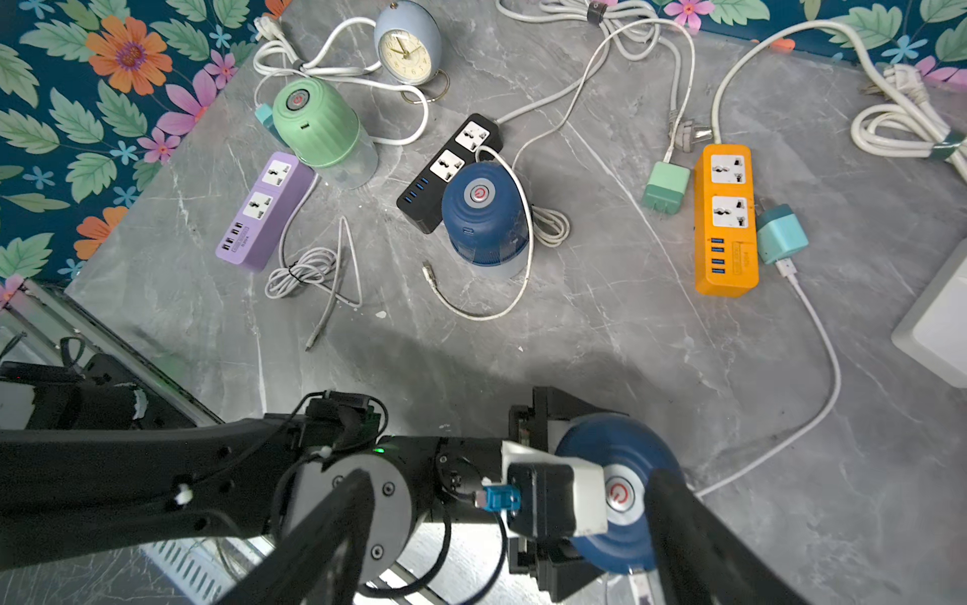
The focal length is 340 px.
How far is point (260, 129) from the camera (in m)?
0.55
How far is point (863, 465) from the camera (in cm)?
30.1
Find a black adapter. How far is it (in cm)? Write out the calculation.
Position in the image: (421, 200)
Endpoints: (410, 221), (492, 122)
Span in the image = √((492 − 410)² + (221 − 122)²) = 129 px
Real span ≈ 16.2 cm
Depth = focal length × real span / span in the image = 340 × 16.2 / 129 = 42.7 cm
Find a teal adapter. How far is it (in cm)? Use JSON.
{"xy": [780, 234], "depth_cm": 33.7}
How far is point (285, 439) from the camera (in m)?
0.22
